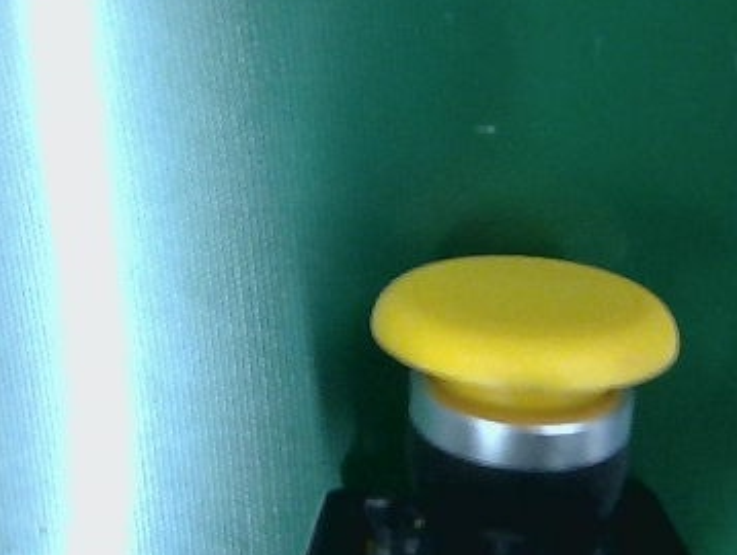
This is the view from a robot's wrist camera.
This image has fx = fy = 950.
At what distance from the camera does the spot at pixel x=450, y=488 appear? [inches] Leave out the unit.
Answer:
5
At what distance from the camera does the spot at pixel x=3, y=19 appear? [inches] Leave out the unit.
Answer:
6
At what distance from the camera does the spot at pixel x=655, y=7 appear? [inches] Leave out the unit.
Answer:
5
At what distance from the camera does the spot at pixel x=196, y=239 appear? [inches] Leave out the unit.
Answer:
6
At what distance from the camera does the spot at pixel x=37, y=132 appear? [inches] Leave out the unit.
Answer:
6
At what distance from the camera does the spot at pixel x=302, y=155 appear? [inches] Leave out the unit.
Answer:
6
